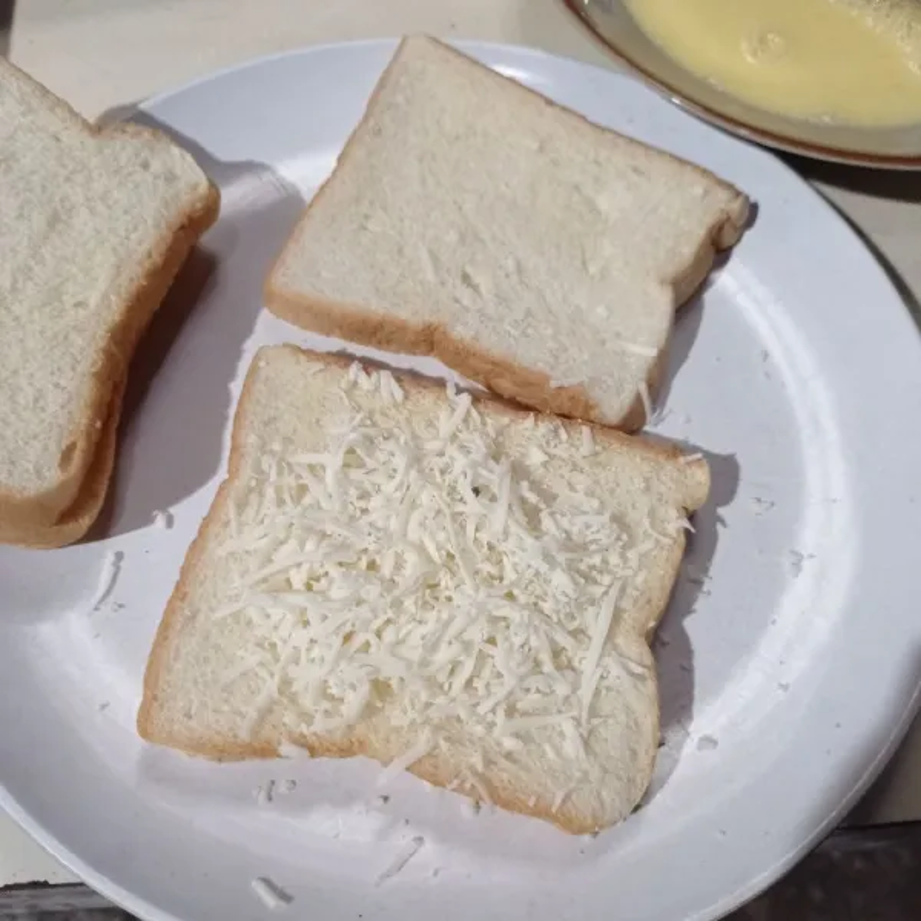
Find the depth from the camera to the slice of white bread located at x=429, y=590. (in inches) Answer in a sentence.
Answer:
The slice of white bread located at x=429, y=590 appears at a camera distance of 13.4 in.
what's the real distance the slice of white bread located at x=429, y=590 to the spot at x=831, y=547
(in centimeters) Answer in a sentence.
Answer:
The distance of the slice of white bread located at x=429, y=590 from the spot at x=831, y=547 is about 9.6 cm.
